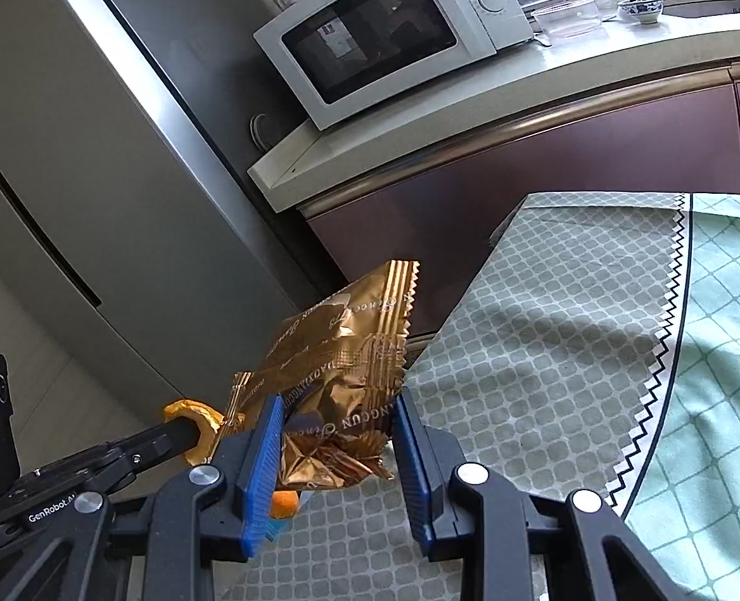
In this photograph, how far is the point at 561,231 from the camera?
0.285m

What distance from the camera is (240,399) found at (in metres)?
0.153

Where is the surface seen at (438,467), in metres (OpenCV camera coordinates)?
(0.016, 0.036, 0.079)

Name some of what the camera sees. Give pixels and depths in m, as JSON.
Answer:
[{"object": "bench", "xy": [554, 351], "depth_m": 0.212}, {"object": "crinkled gold foil snack wrapper", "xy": [342, 370], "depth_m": 0.111}]

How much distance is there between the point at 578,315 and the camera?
0.215 metres

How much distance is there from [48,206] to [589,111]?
933 mm

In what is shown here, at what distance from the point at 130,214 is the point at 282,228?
25.9 cm

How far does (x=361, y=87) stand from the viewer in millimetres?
623

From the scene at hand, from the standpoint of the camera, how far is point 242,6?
27.13 inches

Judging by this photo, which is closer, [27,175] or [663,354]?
[663,354]

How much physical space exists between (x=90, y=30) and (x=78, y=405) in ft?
3.697

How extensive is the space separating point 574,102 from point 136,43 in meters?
0.626

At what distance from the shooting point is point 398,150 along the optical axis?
49.0cm

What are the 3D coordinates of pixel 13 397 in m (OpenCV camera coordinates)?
(-1.079, 0.296, 0.784)

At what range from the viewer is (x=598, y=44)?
0.375m

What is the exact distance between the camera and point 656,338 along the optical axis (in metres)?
0.172

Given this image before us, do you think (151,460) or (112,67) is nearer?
(151,460)

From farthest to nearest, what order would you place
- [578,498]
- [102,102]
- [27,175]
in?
[27,175]
[102,102]
[578,498]
